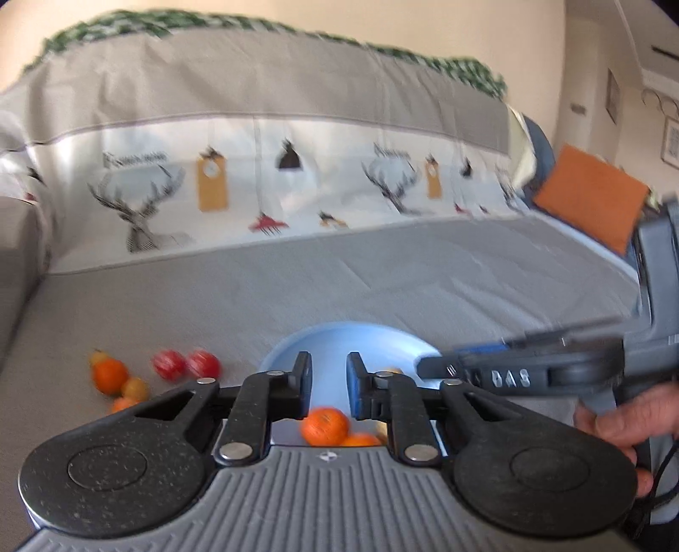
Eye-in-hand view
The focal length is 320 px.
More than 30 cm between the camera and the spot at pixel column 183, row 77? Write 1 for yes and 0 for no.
1
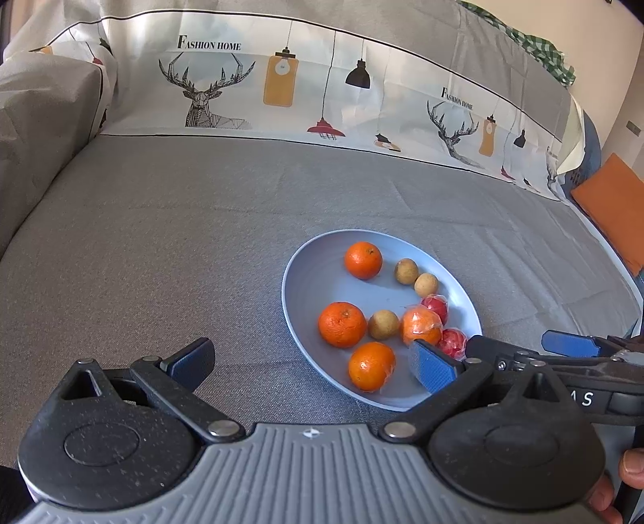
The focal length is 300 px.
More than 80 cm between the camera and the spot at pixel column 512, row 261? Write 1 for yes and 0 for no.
0
